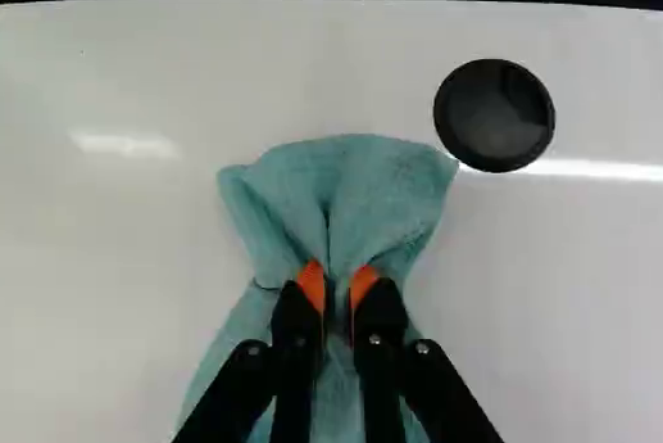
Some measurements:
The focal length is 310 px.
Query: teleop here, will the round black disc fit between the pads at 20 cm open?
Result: yes
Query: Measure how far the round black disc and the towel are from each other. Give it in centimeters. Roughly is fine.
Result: approx. 14 cm
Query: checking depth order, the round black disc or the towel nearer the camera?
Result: the towel
